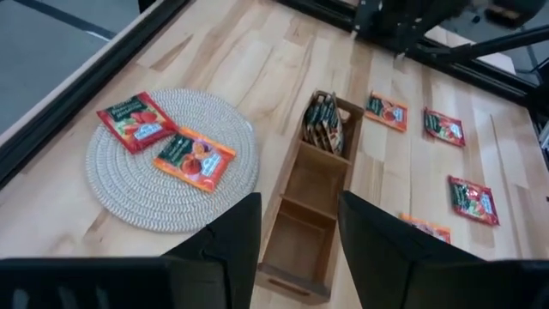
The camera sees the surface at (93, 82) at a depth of 13.8 inches.
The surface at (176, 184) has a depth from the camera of 12.4 inches.
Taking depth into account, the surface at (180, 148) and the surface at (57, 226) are 5.6 inches apart.
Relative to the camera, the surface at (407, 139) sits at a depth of 17.9 inches.
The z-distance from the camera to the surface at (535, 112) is 23.2 inches.
